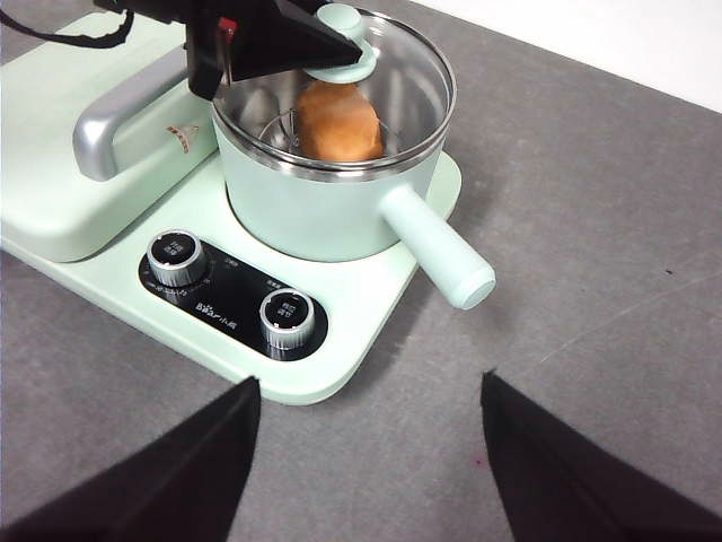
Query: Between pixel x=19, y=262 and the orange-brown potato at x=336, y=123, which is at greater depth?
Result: pixel x=19, y=262
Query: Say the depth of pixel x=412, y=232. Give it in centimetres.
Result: 30.5
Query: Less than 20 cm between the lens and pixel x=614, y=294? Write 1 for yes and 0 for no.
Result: 0
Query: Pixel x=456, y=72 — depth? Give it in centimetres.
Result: 61.1
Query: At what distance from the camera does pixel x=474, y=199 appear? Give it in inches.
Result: 19.3
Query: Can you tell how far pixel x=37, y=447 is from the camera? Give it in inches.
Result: 12.6
